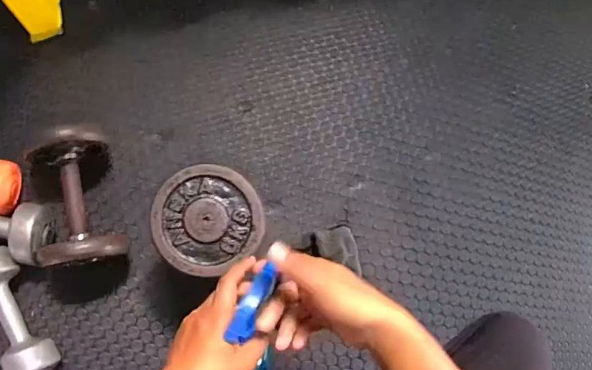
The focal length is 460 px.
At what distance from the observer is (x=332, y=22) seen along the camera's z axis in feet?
2.56

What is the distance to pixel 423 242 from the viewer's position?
742mm

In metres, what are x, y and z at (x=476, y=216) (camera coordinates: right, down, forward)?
(0.319, 0.061, 0.763)

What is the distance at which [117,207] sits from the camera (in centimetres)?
69.5

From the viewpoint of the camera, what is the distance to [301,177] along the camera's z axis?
0.73 metres

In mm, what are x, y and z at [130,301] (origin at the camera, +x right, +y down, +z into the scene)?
(-255, 189, 672)

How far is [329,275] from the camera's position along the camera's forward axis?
392 mm

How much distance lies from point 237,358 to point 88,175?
0.42m

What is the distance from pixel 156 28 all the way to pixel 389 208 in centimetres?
50.5

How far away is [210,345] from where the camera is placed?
412 millimetres

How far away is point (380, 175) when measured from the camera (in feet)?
2.49

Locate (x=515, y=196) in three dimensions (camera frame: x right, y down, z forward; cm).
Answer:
(41.0, 3.0, 78.1)

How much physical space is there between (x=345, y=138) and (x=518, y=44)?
1.420ft

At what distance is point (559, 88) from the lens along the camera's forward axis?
826 mm

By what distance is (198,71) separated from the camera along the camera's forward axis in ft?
2.43
